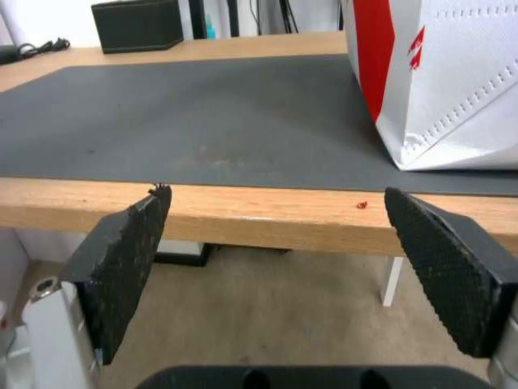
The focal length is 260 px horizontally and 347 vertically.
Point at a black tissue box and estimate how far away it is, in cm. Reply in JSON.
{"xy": [137, 25], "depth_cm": 70.5}
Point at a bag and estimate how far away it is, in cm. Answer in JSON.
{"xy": [434, 62], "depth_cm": 21.5}
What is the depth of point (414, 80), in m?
0.223
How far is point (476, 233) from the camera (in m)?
0.087
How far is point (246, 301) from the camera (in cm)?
113.8
